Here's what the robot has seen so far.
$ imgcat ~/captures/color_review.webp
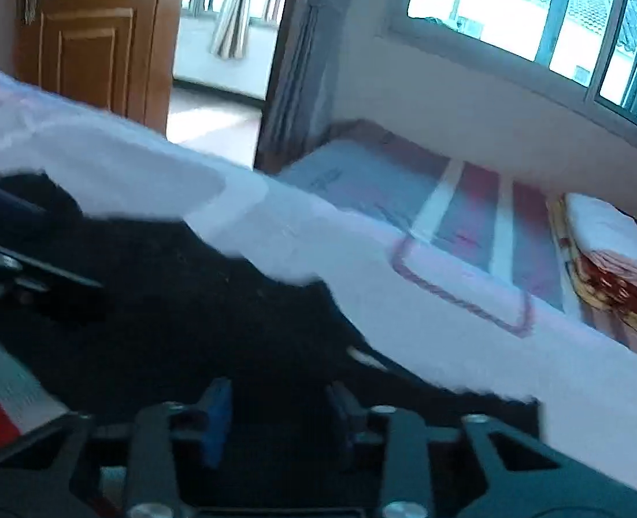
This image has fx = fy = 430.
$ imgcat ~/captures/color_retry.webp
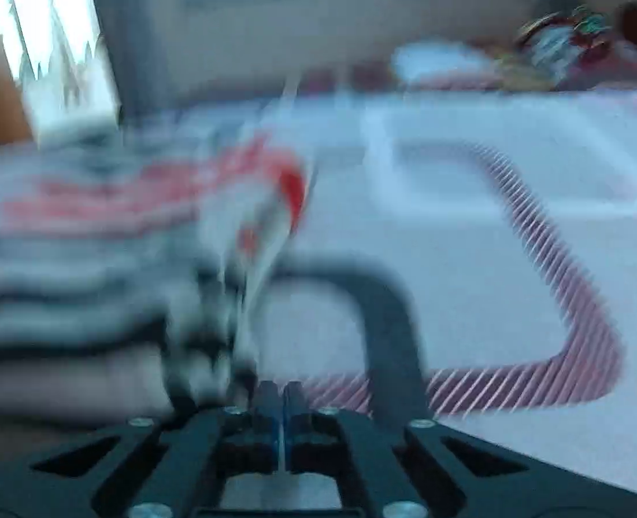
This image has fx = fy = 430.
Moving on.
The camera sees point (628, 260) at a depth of 8.4 inches.
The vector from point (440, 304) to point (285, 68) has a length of 70.1 inches.
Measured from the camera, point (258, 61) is 68.4 inches away.
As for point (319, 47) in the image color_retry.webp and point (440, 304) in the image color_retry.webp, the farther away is point (319, 47) in the image color_retry.webp.
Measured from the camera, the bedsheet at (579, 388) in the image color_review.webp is 8.4 inches away.
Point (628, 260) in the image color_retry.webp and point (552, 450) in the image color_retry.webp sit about 5.6 inches from each other.
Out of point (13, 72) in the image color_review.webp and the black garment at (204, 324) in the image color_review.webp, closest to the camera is the black garment at (204, 324) in the image color_review.webp.
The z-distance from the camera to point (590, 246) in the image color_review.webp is 35.8 inches.
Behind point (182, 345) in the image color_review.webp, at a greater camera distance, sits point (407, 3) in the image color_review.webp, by 50.4 inches.
